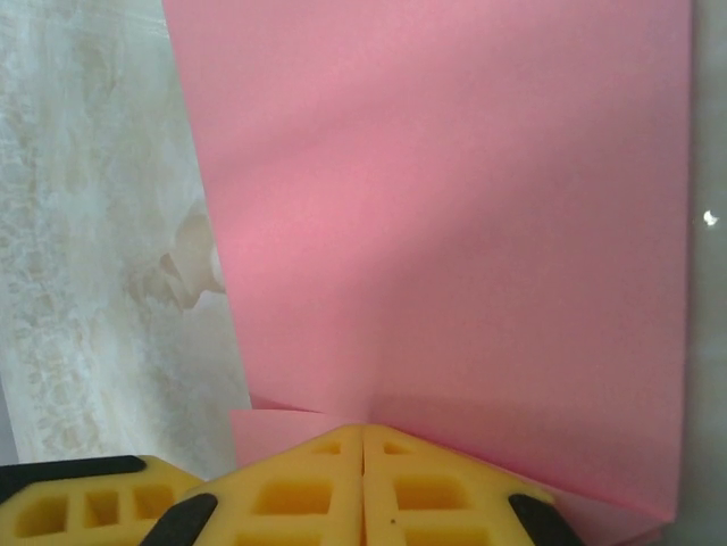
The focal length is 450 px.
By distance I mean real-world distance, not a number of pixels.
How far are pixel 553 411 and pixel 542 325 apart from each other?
0.013m

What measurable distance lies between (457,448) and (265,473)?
0.113ft

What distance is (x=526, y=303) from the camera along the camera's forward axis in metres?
0.068

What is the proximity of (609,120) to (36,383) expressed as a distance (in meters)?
0.418

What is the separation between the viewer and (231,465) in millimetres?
141

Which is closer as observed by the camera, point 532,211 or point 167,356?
point 532,211

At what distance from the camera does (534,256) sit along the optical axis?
6.6 centimetres

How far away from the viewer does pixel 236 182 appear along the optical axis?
0.374 ft

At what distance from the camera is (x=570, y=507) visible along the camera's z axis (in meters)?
0.068

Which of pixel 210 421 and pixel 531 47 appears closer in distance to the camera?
pixel 531 47

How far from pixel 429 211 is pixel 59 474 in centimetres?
11.2

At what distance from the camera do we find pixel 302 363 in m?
0.108

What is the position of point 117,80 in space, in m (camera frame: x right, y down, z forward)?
(-0.086, -0.069, 0.155)

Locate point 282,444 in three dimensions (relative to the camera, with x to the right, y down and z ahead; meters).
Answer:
(-0.022, 0.044, 0.118)

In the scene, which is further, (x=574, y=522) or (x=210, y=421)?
(x=210, y=421)

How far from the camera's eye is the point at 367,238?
0.287ft

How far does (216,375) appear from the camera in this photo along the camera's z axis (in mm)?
138
